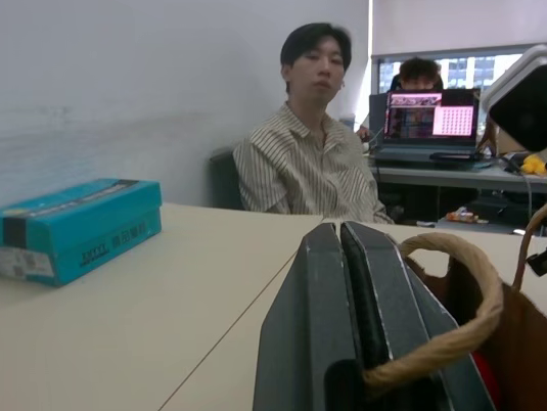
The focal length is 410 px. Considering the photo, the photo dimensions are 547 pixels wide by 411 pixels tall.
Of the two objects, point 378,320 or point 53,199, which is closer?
point 378,320

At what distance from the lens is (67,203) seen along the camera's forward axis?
0.604m

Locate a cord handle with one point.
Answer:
(457, 311)

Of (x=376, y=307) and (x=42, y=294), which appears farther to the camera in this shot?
(x=42, y=294)

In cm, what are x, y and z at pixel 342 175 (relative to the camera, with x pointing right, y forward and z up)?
(19.2, 113.2, 8.5)

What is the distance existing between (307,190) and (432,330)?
0.995 metres

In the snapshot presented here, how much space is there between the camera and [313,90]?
1049 millimetres

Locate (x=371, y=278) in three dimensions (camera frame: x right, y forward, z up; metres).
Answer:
(0.017, 0.068, -0.013)

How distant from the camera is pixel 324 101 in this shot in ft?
3.552

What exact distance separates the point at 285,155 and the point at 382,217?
344 millimetres

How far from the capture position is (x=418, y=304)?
0.214 ft

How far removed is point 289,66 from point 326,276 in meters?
1.079

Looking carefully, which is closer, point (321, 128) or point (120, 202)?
point (120, 202)

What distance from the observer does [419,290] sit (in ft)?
0.224

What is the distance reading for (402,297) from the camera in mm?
65

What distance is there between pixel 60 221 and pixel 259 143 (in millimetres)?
571

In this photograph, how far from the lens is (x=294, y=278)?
0.244 feet

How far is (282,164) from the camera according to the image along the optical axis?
3.340 feet
